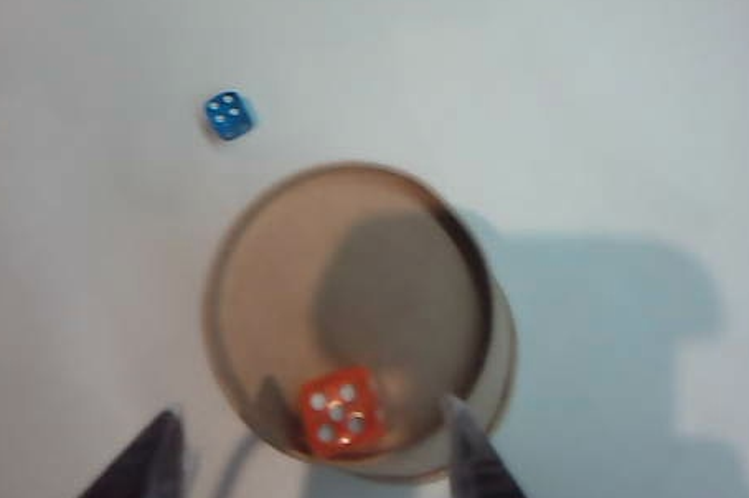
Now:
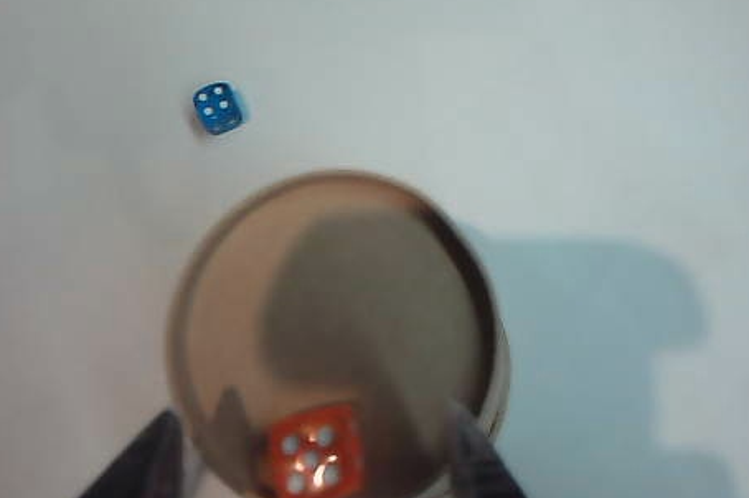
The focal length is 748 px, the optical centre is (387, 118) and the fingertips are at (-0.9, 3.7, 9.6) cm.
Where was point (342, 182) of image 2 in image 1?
[349, 173]
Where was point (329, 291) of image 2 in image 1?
[342, 268]
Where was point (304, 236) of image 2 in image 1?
[317, 221]
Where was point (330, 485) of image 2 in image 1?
[355, 434]
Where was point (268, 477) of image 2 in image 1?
[300, 433]
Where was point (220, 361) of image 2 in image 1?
[251, 335]
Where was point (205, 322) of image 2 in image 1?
[234, 299]
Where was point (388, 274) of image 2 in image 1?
[393, 251]
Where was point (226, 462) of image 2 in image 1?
[263, 423]
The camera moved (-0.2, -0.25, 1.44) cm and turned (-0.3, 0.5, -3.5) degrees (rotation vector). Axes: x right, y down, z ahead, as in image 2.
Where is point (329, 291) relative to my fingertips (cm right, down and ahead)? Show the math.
Same point in image 1: (342, 268)
Lens distortion: small
Corrected for the turn = (342, 268) rotated by (0.3, -0.5, 3.5) degrees = (327, 261)
Shift in y = 261 - 291 = -30 px
Pixels from centre = 261 - 118 = 143 px
Depth = (focal length · move down - pixels from centre · move ahead) / shift = (748 · (-0.25) - 143 · 1.44) / (-30) = (-187 - 205.92) / (-30) = -392.92 / (-30) = 13.1 cm
Right of the camera = (x - centre x) · depth / focal length = (329 - 387) · 13.1 / 748 = -1.0 cm
Down from the camera = (y - centre y) · depth / focal length = (291 - 118) · 13.1 / 748 = 3.0 cm
From the fingertips = (right, down, depth) - fingertips = (-1.0, 3.0, 13.1) - (-0.9, 3.7, 9.6) = (-0.1, -0.7, 3.5) cm
Would the fingertips close on that exact spot? no
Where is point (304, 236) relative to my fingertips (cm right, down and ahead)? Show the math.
Same point in image 1: (317, 221)
Lens distortion: small
Corrected for the turn = (317, 221) rotated by (0.3, -0.5, 3.5) degrees = (304, 212)
Shift in y = 212 - 236 = -24 px
Pixels from centre = 212 - 118 = 94 px
Depth = (focal length · move down - pixels from centre · move ahead) / shift = (748 · (-0.25) - 94 · 1.44) / (-24) = (-187 - 135.36) / (-24) = -322.36 / (-24) = 13.4 cm
Right of the camera = (x - centre x) · depth / focal length = (304 - 387) · 13.4 / 748 = -1.5 cm
Down from the camera = (y - centre y) · depth / focal length = (236 - 118) · 13.4 / 748 = 2.1 cm
From the fingertips = (right, down, depth) - fingertips = (-1.5, 2.1, 13.4) - (-0.9, 3.7, 9.6) = (-0.6, -1.6, 3.8) cm
Would the fingertips close on that exact spot? no
